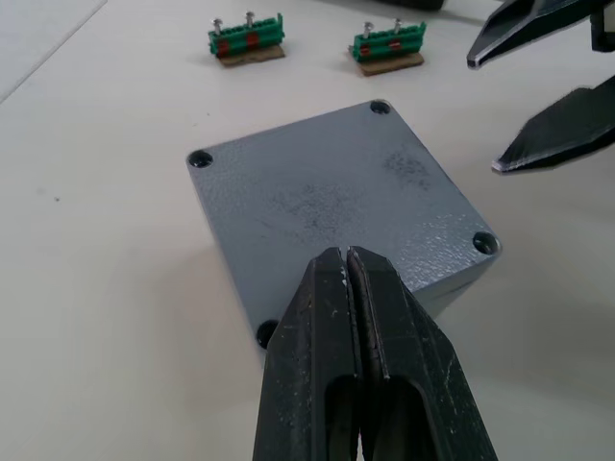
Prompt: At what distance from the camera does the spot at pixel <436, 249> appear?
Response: 10.9 cm

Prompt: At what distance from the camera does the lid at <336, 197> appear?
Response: 11.8 cm

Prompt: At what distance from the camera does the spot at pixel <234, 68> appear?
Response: 25.6 cm

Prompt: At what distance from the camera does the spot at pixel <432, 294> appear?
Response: 11.3 cm

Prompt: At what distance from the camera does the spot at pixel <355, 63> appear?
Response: 25.7 cm

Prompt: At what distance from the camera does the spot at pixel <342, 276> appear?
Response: 7.7 cm

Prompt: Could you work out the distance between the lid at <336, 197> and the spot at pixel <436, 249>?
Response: 3.3 cm

